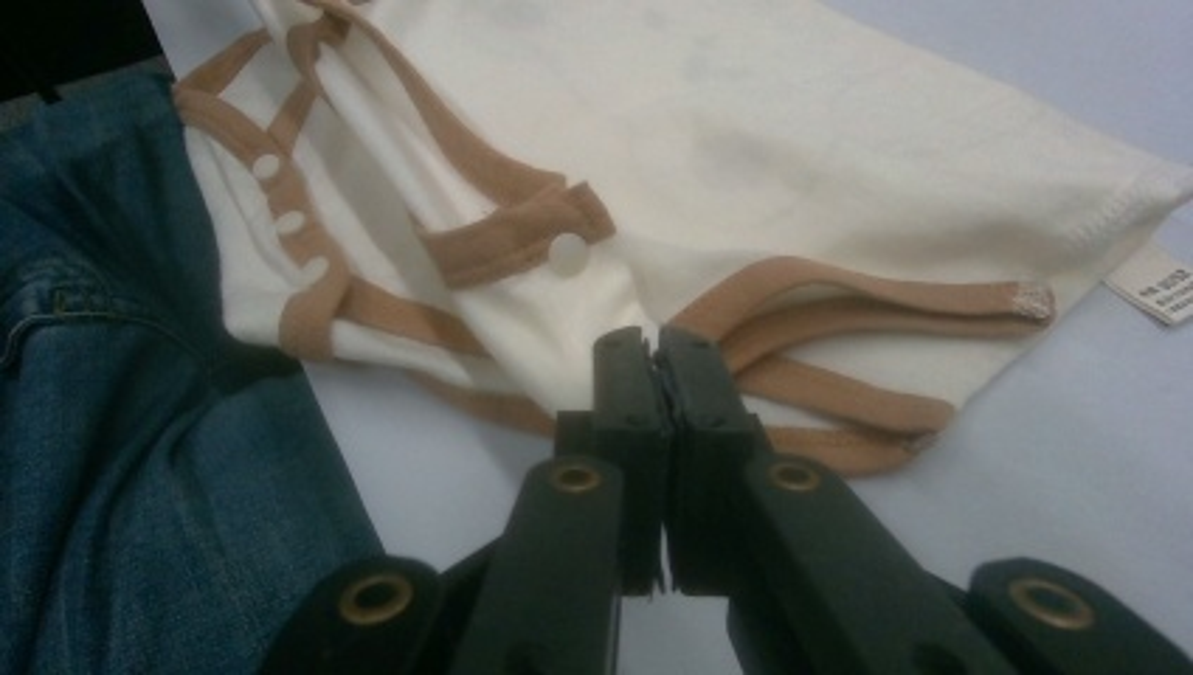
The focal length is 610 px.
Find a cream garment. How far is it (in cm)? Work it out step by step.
Position in the image: (834, 203)
Endpoints: (190, 148), (1104, 275)
Apparent size = sqrt((1104 - 190)^2 + (275 - 148)^2) = 923 px
Real size: about 27.1 cm
Distance = focal length * real size / apparent size = 610 * 27.1 / 923 = 17.9 cm
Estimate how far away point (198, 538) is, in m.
0.196
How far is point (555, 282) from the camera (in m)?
0.133
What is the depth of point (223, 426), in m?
0.236
